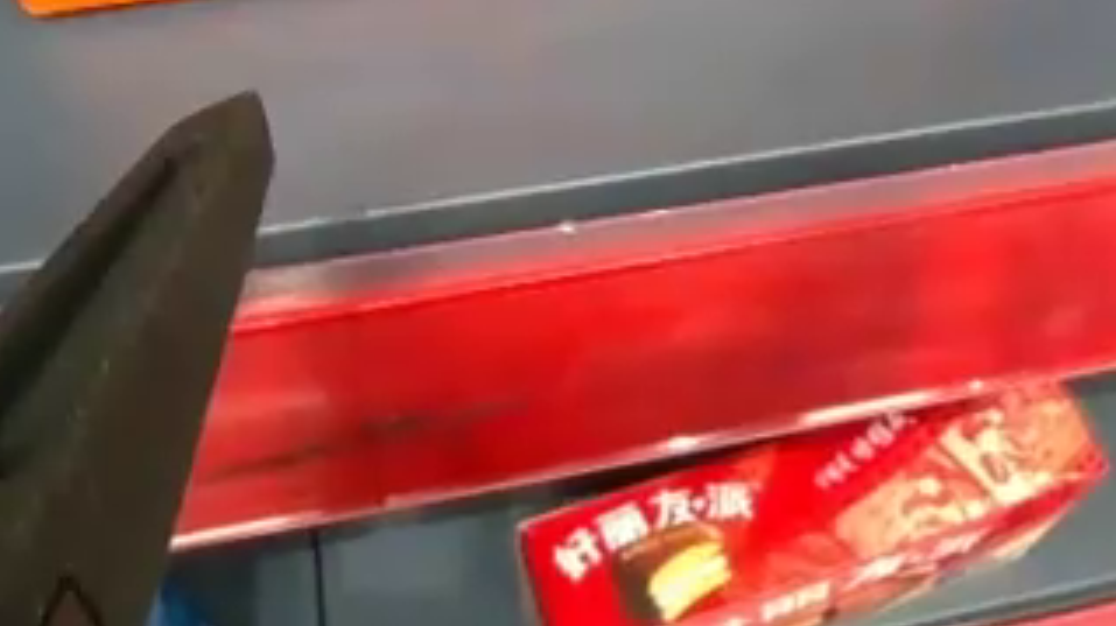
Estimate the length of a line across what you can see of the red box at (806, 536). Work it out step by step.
True size ≈ 24.2 cm
Edge pixels: (542, 625), (1093, 441)
Size in the image = √((1093 - 542)² + (625 - 441)²) = 581 px
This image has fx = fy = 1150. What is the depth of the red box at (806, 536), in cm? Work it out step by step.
Distance = focal length · true size / size in the image = 1150 · 24.2 / 581 = 47.9 cm
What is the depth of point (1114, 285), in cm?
19.7
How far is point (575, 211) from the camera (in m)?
0.182
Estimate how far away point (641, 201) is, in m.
0.183
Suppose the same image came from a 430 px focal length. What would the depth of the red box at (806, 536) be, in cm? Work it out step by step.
Distance = focal length · true size / size in the image = 430 · 24.2 / 581 = 17.9 cm
